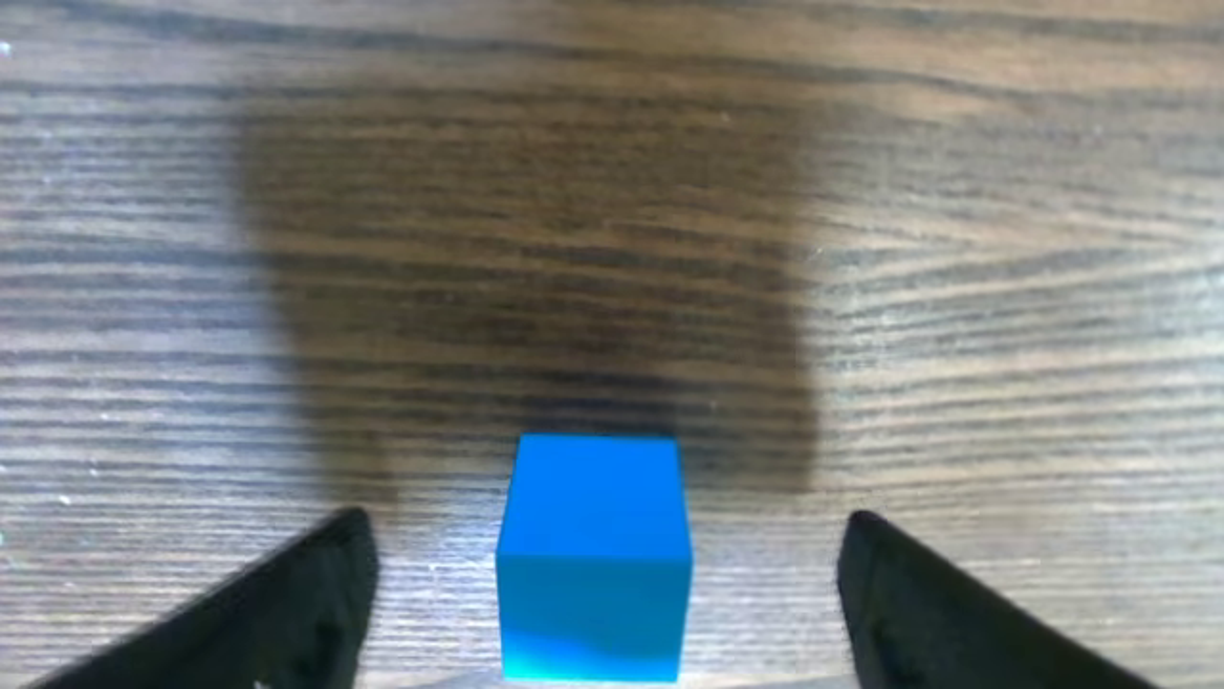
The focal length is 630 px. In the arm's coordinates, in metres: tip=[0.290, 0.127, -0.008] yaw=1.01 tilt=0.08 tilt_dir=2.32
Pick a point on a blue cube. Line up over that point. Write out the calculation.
Blue cube: pixel (593, 555)
Spot straight below the gripper: (611, 543)
Offset right in the image ≈ -0.002 m
Offset up in the image ≈ 0.012 m
Image right, in the arm's axes = (cos(yaw), sin(yaw)) = (cos(1.01), sin(1.01)) = (0.532, 0.847)
Image up, in the arm's axes = (-sin(yaw), cos(yaw)) = (-0.847, 0.532)
Move = offset right × image right + offset up × image up = -0.002 × (0.532, 0.847) + 0.012 × (-0.847, 0.532) = (-0.011, 0.005) m
New position = tip + move = (0.290, 0.127) + (-0.011, 0.005) = (0.279, 0.132) m
Length of the move = √((-0.011)² + 0.005²) = 0.012 m
Lined up before the move (within 0.02 m)? 0.012 < 0.02, so yes
